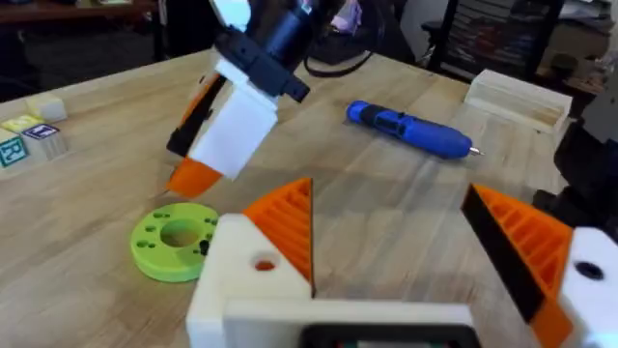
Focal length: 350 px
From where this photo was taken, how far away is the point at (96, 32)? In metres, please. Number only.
2.952
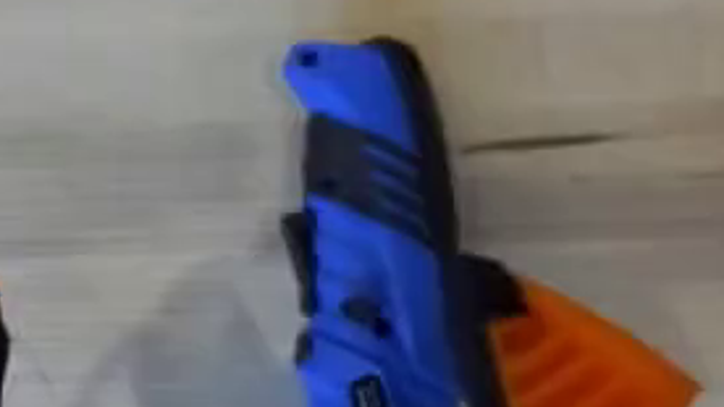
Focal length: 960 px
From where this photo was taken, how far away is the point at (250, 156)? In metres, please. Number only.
0.344
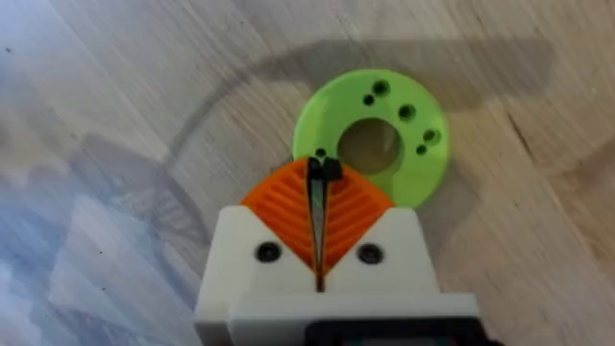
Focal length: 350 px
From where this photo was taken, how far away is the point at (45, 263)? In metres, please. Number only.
0.251
